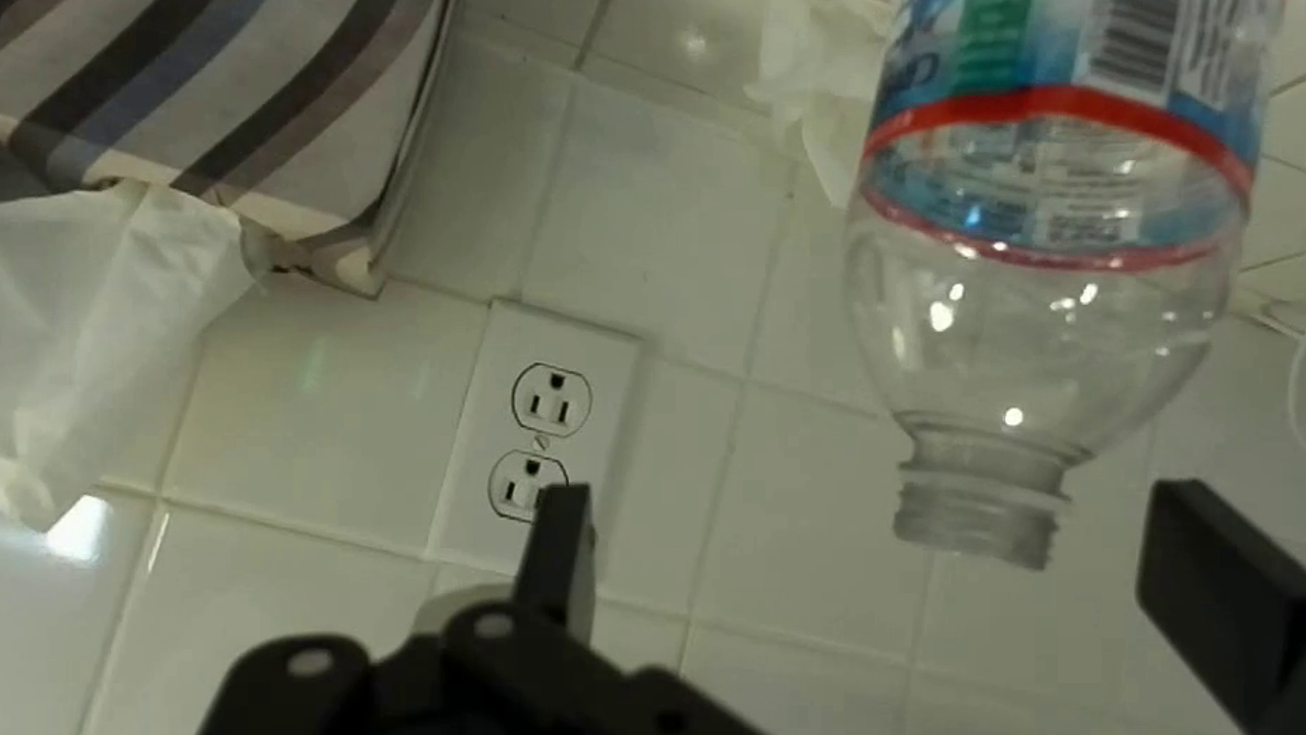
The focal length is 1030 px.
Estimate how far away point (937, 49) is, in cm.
16.2
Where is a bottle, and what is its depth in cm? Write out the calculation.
Location: (1065, 131)
Endpoints: (865, 157), (1238, 236)
Size in the image = √((1238 - 865)² + (236 - 157)²) = 381 px
Real size ≈ 5.8 cm
Depth = focal length × real size / size in the image = 1030 × 5.8 / 381 = 15.7 cm
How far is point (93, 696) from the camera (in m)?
0.391
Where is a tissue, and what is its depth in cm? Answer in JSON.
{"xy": [30, 318], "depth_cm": 33.0}
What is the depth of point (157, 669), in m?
0.398
